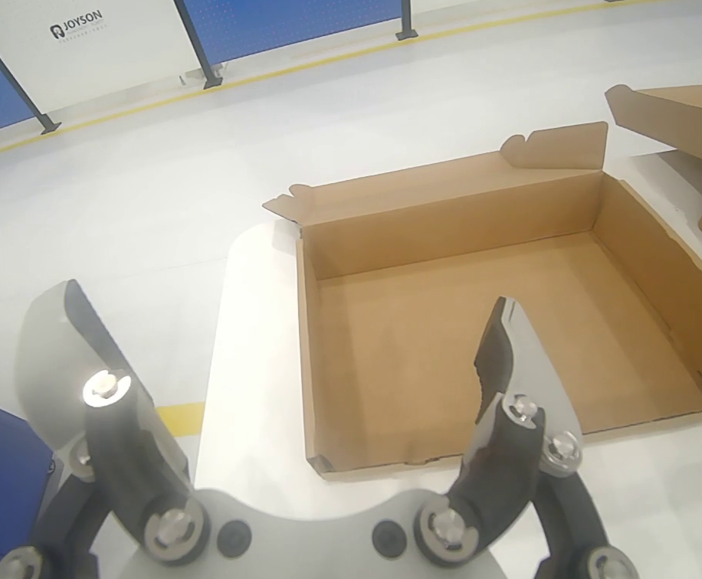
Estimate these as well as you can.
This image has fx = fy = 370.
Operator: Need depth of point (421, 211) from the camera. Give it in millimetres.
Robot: about 381 mm
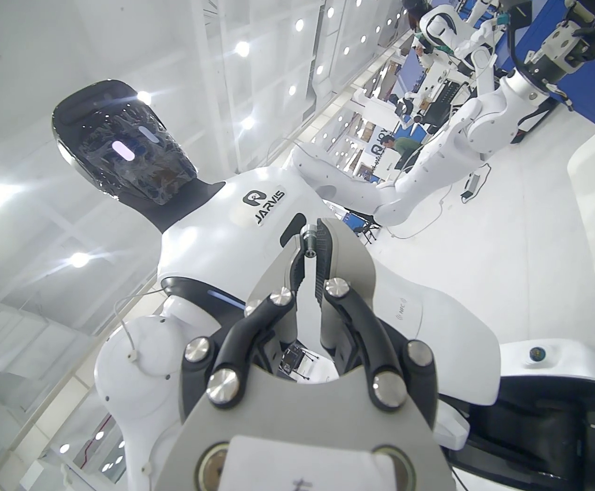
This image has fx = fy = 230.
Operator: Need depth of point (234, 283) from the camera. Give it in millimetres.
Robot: about 305 mm
